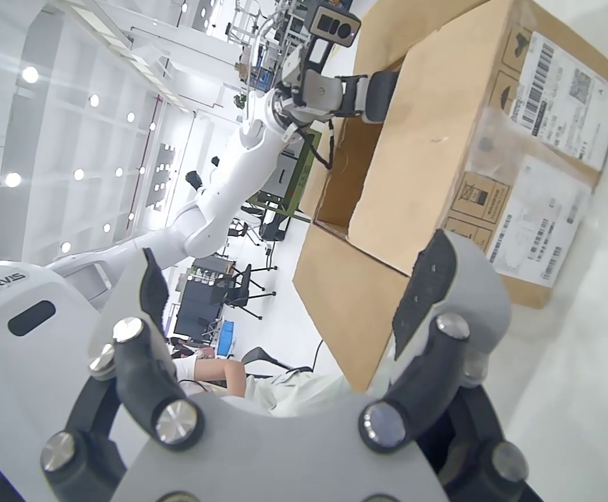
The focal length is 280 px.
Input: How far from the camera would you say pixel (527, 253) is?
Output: I'd say 9.7 in.
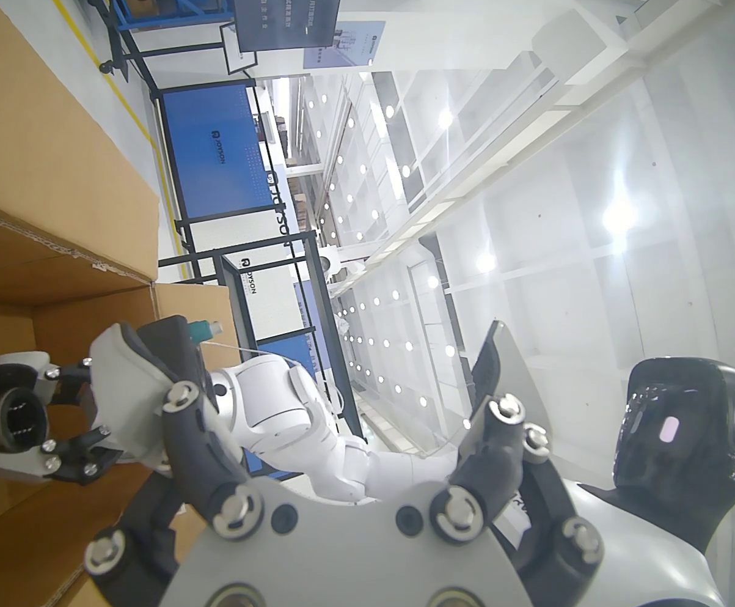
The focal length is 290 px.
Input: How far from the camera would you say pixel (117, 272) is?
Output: I'd say 11.5 in.
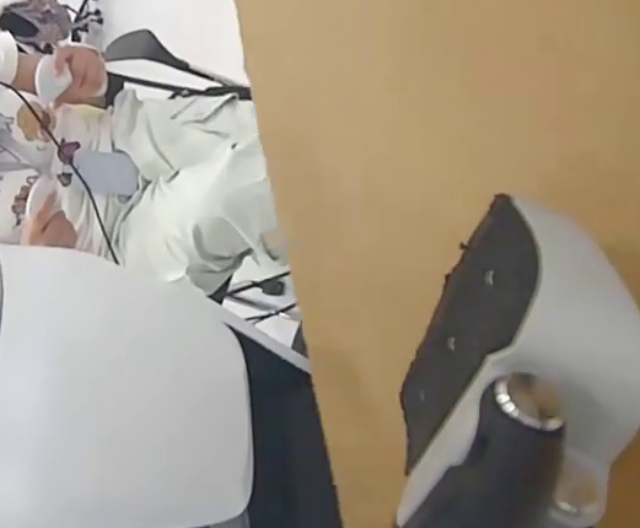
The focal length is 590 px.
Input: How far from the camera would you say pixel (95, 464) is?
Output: I'd say 12.5 in.
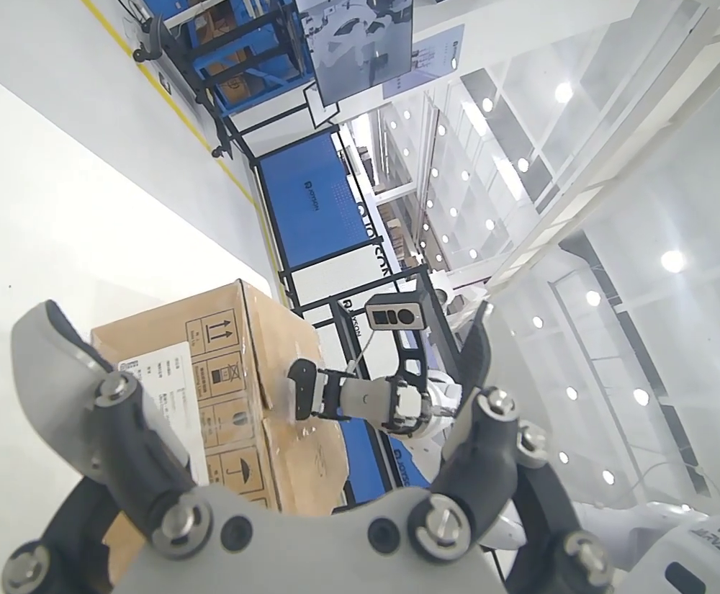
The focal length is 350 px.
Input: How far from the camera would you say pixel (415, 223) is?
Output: I'd say 249.9 in.
